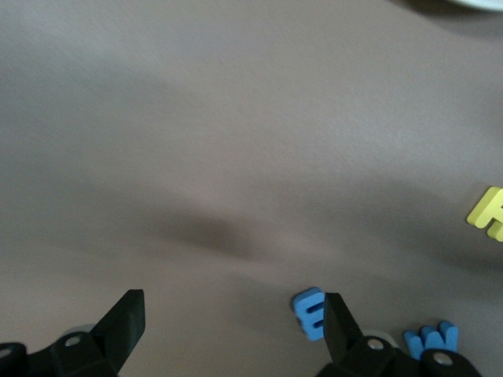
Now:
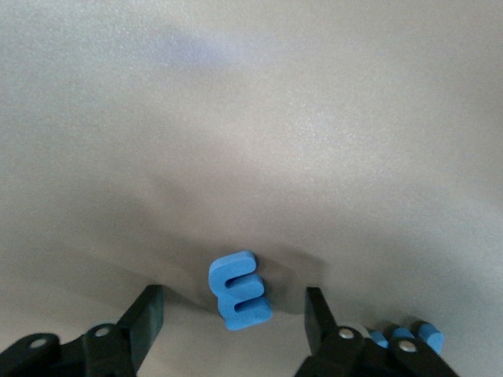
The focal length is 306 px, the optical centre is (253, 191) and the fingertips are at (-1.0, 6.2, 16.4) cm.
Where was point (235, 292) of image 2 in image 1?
[313, 315]
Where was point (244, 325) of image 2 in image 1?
[319, 336]
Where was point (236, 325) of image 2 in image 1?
[315, 337]
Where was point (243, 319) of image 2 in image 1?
[319, 332]
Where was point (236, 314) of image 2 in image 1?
[314, 330]
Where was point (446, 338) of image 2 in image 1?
[460, 329]
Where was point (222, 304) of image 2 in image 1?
[305, 324]
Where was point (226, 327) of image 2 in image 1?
[307, 338]
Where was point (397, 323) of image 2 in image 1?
[422, 323]
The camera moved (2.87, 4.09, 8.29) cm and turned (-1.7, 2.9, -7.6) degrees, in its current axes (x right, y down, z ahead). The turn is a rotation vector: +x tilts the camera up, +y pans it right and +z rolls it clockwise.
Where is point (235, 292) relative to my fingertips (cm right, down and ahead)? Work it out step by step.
Same point in image 1: (313, 315)
Lens distortion: small
Without the rotation = (313, 315) rotated by (1.7, -2.9, 7.6) degrees = (281, 309)
Parallax in x = 281 - 235 = 46 px
Pixels from centre = 281 - 253 = 28 px
Depth = (focal length * move right - pixels from centre * move ahead) / parallax = (306 * 2.87 - 28 * 8.29) / 46 = (878.22 - 232.12) / 46 = 646.1 / 46 = 14.0 cm
Right of the camera = (x - centre x) * depth / focal length = (235 - 253) * 14.0 / 306 = -0.8 cm
Down from the camera = (y - centre y) * depth / focal length = (292 - 191) * 14.0 / 306 = 4.6 cm
From the fingertips = (right, down, depth) - fingertips = (-0.8, 4.6, 14.0) - (-1.0, 6.2, 16.4) = (0.2, -1.6, -2.4) cm
Between the fingers? maybe
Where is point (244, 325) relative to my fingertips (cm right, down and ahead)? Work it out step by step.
Same point in image 1: (319, 336)
Lens distortion: small
Without the rotation = (319, 336) rotated by (1.7, -2.9, 7.6) degrees = (284, 330)
Parallax in x = 284 - 244 = 40 px
Pixels from centre = 284 - 253 = 31 px
Depth = (focal length * move right - pixels from centre * move ahead) / parallax = (306 * 2.87 - 31 * 8.29) / 40 = (878.22 - 256.99) / 40 = 621.23 / 40 = 15.5 cm
Right of the camera = (x - centre x) * depth / focal length = (244 - 253) * 15.5 / 306 = -0.5 cm
Down from the camera = (y - centre y) * depth / focal length = (325 - 191) * 15.5 / 306 = 6.8 cm
From the fingertips = (right, down, depth) - fingertips = (-0.5, 6.8, 15.5) - (-1.0, 6.2, 16.4) = (0.5, 0.6, -0.9) cm
Between the fingers? yes
